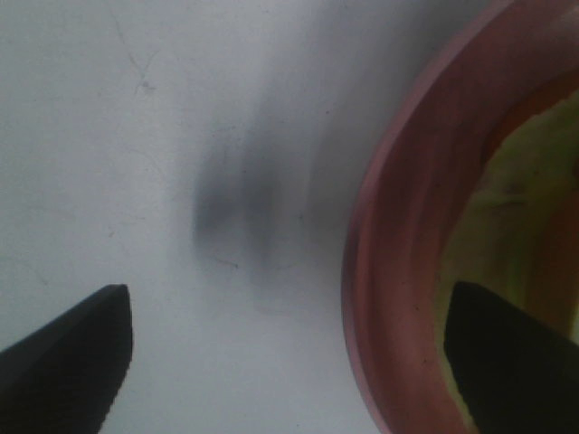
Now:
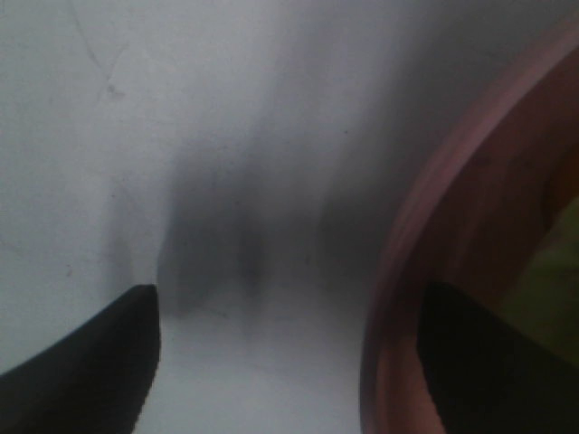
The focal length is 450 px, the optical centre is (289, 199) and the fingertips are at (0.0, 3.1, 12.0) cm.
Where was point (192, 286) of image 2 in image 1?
[209, 242]
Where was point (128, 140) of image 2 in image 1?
[159, 124]
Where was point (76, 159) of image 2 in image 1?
[118, 140]
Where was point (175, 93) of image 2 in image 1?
[195, 86]
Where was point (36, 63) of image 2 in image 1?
[88, 66]
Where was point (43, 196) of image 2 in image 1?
[92, 171]
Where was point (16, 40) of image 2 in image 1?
[73, 49]
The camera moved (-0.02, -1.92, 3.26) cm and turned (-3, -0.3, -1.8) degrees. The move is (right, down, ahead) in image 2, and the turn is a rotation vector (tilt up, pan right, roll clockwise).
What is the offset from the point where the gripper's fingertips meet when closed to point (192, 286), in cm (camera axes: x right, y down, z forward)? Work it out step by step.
In image 1: (209, 242)
Lens distortion: small
Corrected for the turn = (209, 242) rotated by (3, 0.3, 1.8) degrees = (211, 216)
Parallax in y = 216 - 286 = -70 px
Pixels from centre = 216 - 199 = 17 px
Depth = (focal length * move down - pixels from centre * move ahead) / parallax = (450 * (-1.92) - 17 * 3.26) / (-70) = (-864 - 55.42) / (-70) = -919.42 / (-70) = 13.1 cm
Right of the camera = (x - centre x) * depth / focal length = (192 - 289) * 13.1 / 450 = -2.8 cm
Down from the camera = (y - centre y) * depth / focal length = (286 - 199) * 13.1 / 450 = 2.5 cm
Offset = (right, down, depth) - fingertips = (-2.8, 2.5, 13.1) - (0.0, 3.1, 12.0) = (-2.8, -0.6, 1.1) cm
Is that point where the fingertips would close? maybe
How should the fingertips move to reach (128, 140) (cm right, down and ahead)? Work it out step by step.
In image 1: (159, 124)
Lens distortion: small
Corrected for the turn = (159, 124) rotated by (3, 0.3, 1.8) degrees = (163, 96)
Parallax in y = 96 - 140 = -44 px
Pixels from centre = 96 - 199 = -103 px
Depth = (focal length * move down - pixels from centre * move ahead) / parallax = (450 * (-1.92) - (-103) * 3.26) / (-44) = (-864 - (-335.78)) / (-44) = -528.22 / (-44) = 12.0 cm
Right of the camera = (x - centre x) * depth / focal length = (128 - 289) * 12.0 / 450 = -4.3 cm
Down from the camera = (y - centre y) * depth / focal length = (140 - 199) * 12.0 / 450 = -1.6 cm
Offset = (right, down, depth) - fingertips = (-4.3, -1.6, 12.0) - (0.0, 3.1, 12.0) = (-4.3, -4.7, 0.0) cm
Is that point where the fingertips would close? no
